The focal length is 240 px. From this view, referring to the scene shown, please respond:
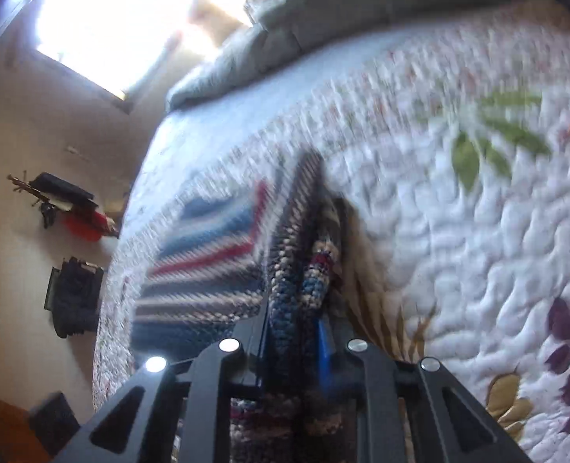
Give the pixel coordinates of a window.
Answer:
[136, 29]

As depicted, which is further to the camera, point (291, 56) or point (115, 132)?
point (115, 132)

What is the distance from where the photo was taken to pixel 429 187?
0.518 ft

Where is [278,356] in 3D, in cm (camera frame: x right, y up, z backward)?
(-0.3, -5.0, -8.7)

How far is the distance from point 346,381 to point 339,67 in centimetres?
40.0

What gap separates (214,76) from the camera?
643 mm

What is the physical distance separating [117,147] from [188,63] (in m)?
1.242

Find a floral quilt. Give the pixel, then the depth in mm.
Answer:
[468, 228], 128 mm

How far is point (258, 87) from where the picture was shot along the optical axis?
0.527 meters

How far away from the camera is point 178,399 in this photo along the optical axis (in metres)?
0.059

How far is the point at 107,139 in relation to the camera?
182.4cm

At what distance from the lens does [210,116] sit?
0.708 meters

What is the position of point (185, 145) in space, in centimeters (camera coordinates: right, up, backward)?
(-35.2, 30.4, -75.8)

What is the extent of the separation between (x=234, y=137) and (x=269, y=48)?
0.241 metres

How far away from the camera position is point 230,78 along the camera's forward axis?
23.58 inches

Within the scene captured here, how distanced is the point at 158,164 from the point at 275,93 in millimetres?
710

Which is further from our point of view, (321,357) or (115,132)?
(115,132)

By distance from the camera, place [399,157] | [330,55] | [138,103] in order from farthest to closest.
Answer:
1. [138,103]
2. [330,55]
3. [399,157]

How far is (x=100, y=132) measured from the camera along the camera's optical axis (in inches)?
68.02
